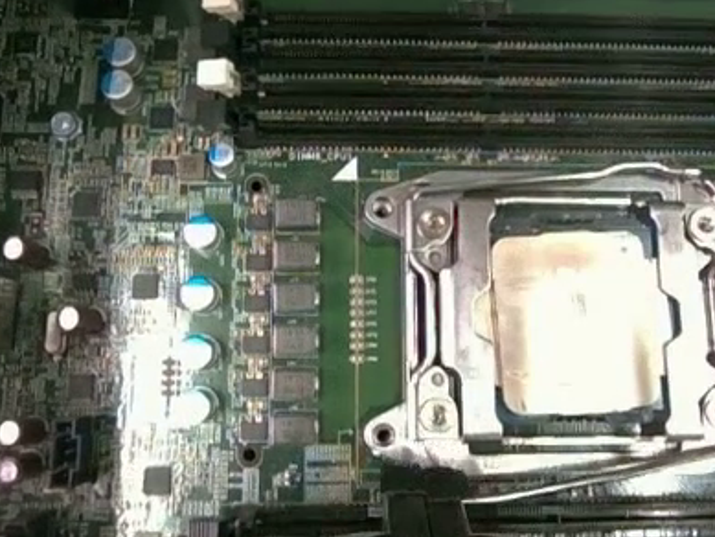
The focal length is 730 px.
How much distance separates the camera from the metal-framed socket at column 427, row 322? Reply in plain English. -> That's 179 millimetres.
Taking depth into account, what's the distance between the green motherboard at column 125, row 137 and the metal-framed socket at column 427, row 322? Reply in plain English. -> ~92 millimetres
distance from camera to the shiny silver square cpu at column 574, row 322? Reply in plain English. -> Estimated at 177 millimetres.
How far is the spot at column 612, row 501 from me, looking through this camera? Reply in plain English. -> About 178 millimetres.
